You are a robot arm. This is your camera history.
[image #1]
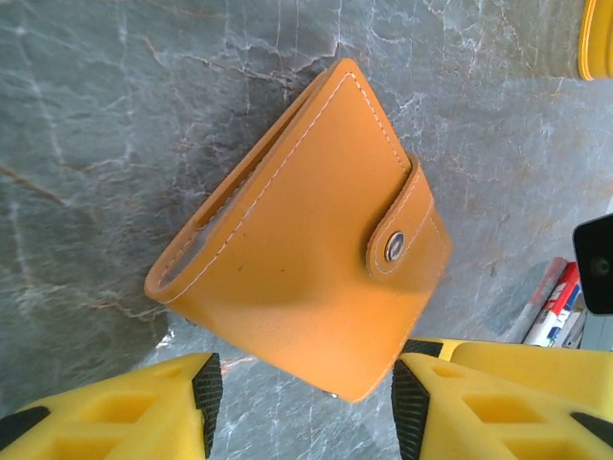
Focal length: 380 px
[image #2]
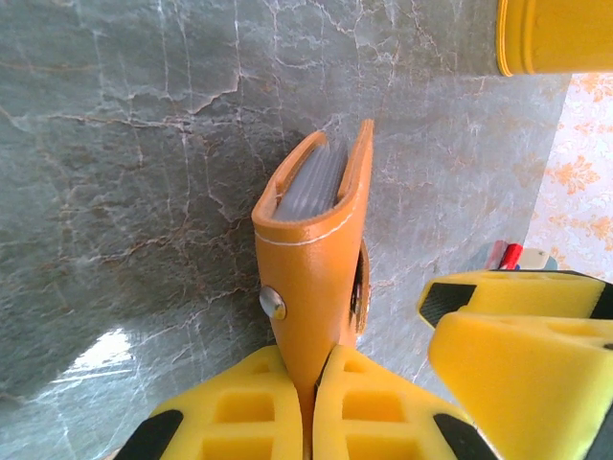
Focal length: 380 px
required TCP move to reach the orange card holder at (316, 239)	Right by 0 centimeters / up by 4 centimeters / back by 1 centimeter.
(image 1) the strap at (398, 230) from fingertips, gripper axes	Right by 3 centimeters / up by 2 centimeters / forward by 4 centimeters.
